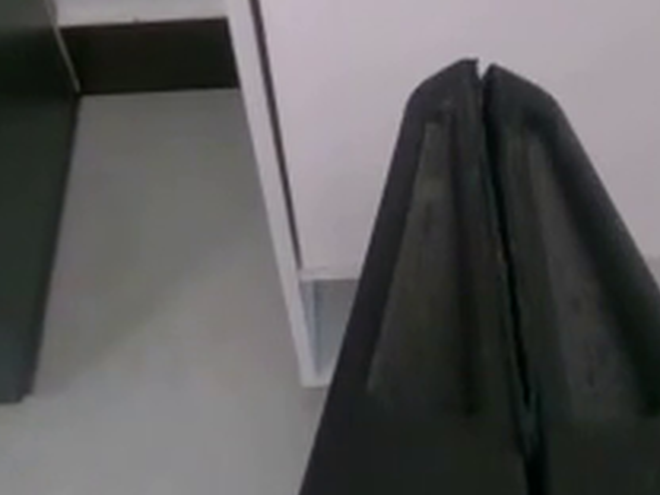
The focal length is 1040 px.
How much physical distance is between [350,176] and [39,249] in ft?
1.059

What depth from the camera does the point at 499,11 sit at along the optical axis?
0.404 meters

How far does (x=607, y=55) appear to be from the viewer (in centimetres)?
42.6

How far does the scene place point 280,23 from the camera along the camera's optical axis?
40.7 cm

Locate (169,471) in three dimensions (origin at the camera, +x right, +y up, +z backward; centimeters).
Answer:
(-10.1, -14.1, -68.4)

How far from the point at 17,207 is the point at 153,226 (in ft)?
0.353

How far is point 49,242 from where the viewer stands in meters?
0.759

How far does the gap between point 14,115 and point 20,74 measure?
0.113ft

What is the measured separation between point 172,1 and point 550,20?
424mm

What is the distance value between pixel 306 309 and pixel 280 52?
0.221 metres

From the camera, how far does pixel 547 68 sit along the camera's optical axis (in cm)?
43.1

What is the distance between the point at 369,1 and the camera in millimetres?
398

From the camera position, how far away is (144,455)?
0.690m

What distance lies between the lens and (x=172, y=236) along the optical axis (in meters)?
0.766

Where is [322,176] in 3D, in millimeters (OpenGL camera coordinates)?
(-4, 34, -494)

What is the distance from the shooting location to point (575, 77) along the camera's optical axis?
437mm

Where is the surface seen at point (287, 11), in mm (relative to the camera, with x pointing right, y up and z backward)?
(-17, 93, -402)
